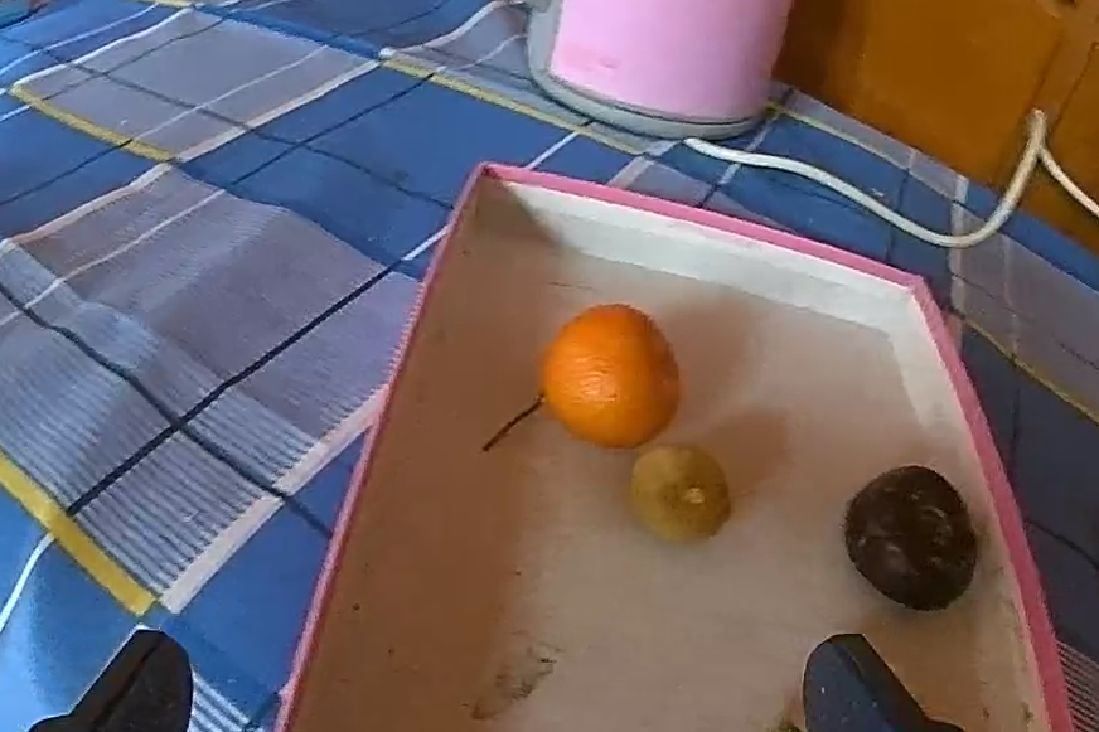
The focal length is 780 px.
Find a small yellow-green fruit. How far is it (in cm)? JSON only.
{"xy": [679, 494], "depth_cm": 19.6}
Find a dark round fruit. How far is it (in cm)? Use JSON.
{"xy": [909, 538], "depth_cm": 19.4}
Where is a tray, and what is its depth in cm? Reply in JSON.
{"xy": [797, 460], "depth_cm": 23.8}
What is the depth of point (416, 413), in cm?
22.1
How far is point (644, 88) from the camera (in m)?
0.376
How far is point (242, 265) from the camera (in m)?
0.271
